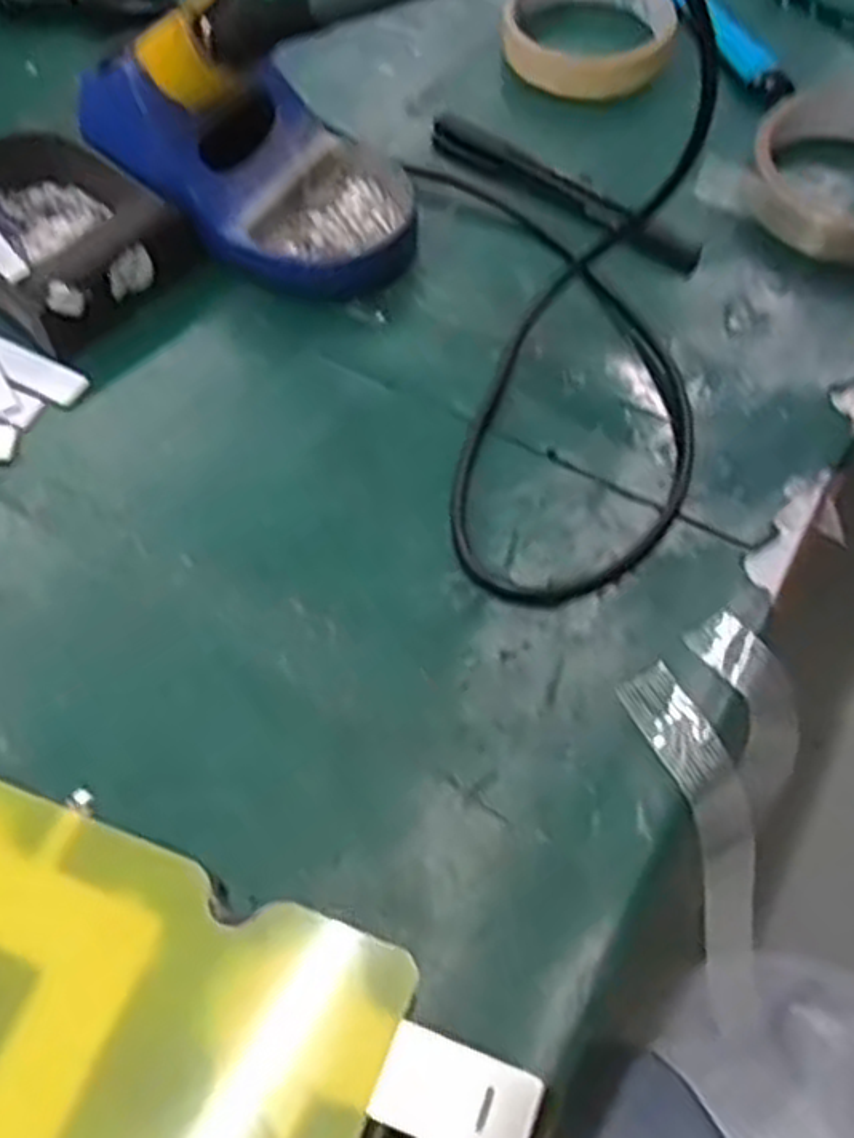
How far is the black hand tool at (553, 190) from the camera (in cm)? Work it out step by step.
Edge pixels: (432, 127), (699, 258)
Real size parallel to the image plane ≈ 13.1 cm
Apparent size = √((699 - 432)² + (258 - 127)²) = 297 px
Focal length ≈ 1080 px
Distance from the camera = focal length × real size / apparent size = 1080 × 13.1 / 297 = 47.6 cm
